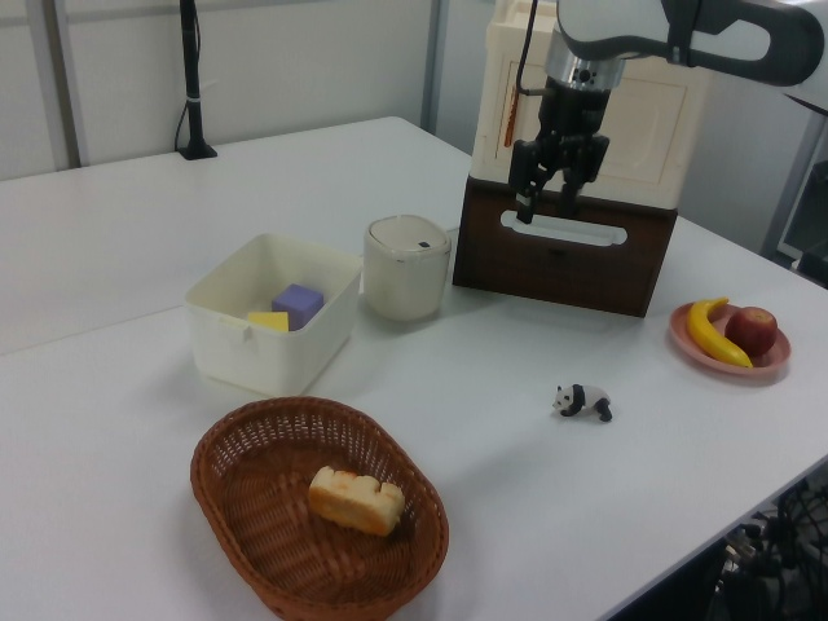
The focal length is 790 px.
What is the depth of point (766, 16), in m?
0.620
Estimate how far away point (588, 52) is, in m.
0.746
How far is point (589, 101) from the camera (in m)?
0.883
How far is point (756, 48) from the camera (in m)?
0.629
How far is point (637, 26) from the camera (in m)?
0.695
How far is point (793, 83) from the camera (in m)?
0.628
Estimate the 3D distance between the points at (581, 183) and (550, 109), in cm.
12.2
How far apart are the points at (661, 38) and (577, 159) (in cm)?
27.3
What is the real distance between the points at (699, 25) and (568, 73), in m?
0.223
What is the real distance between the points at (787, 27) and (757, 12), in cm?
2.8
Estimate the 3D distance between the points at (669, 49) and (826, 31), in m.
0.123
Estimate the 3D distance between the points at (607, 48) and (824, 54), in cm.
18.8
